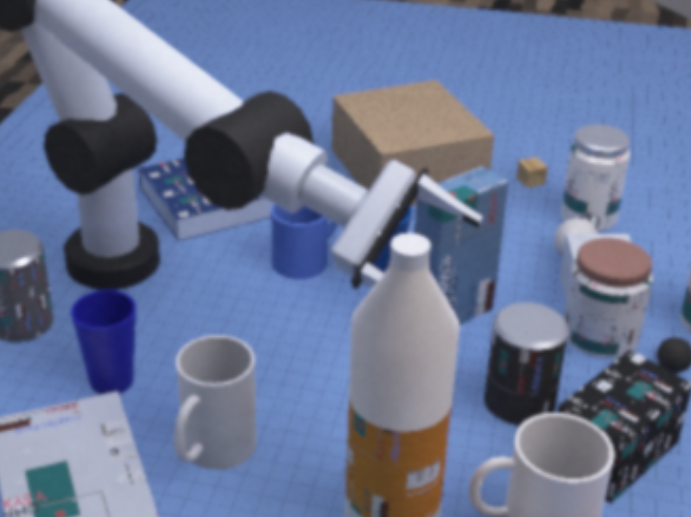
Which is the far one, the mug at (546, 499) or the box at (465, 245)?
box
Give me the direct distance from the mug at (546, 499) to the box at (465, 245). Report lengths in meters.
0.34
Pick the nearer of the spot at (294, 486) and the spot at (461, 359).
spot at (294, 486)
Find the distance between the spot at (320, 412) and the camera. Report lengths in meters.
1.17
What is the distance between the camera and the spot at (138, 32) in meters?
1.14
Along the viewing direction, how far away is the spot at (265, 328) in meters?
1.28
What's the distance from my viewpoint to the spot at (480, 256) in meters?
1.26
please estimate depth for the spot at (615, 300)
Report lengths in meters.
1.20
